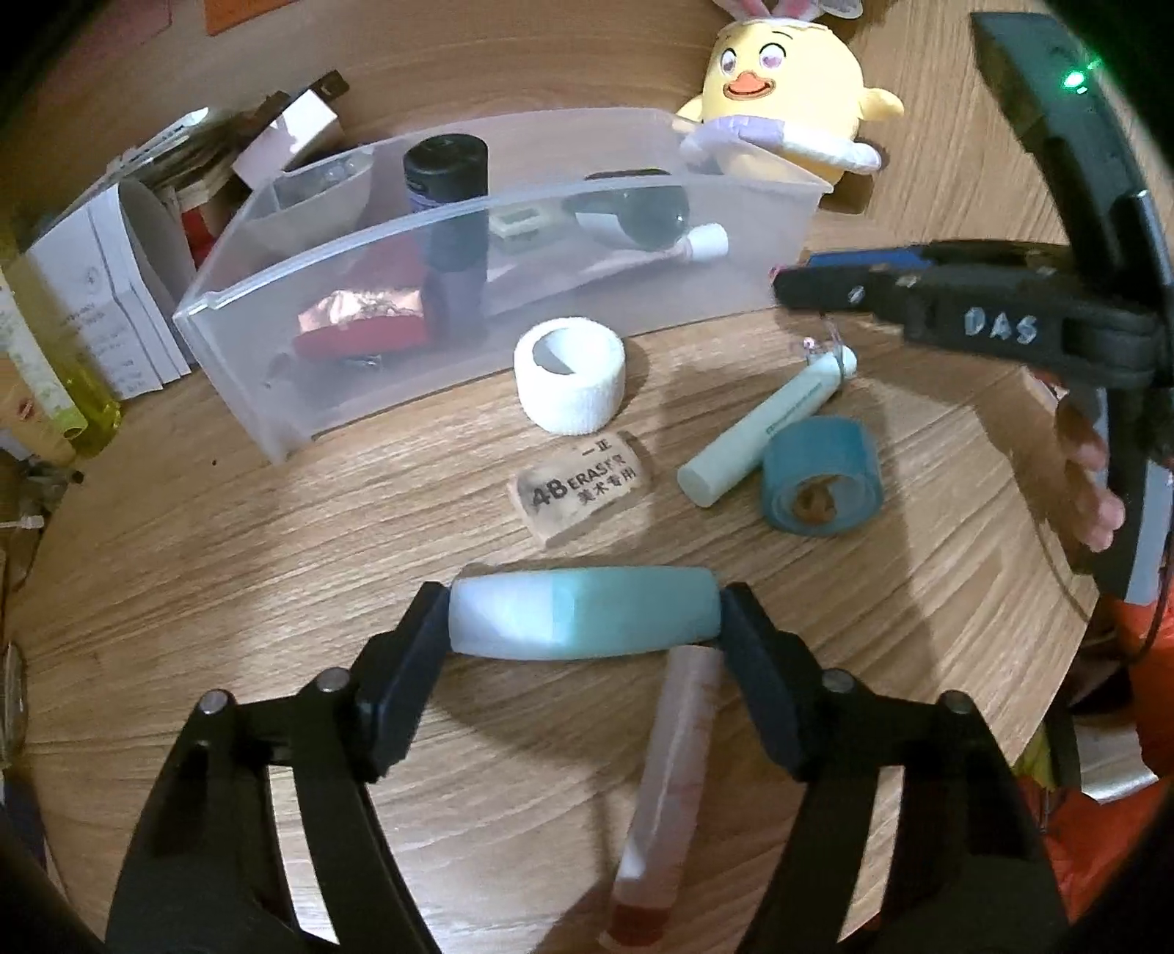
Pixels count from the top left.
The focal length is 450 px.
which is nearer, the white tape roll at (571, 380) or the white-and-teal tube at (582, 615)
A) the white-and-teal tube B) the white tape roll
A)
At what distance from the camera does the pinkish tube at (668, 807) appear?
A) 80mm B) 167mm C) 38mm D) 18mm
A)
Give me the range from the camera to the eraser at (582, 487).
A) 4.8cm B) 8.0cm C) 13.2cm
C)
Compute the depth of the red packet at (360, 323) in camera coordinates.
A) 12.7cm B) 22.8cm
A)
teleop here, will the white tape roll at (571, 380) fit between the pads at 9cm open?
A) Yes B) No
A)
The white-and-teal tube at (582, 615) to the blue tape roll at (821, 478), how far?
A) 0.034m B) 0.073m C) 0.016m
B)
